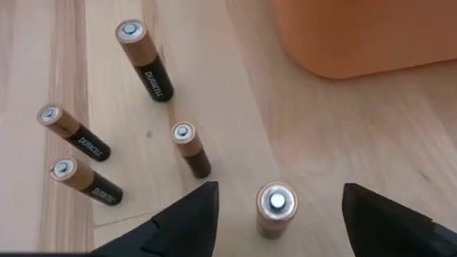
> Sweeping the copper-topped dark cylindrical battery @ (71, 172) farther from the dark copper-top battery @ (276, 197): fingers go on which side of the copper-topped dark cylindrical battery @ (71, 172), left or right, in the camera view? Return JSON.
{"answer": "right"}
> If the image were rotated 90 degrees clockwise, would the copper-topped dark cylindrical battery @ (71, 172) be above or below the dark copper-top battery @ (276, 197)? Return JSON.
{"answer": "above"}
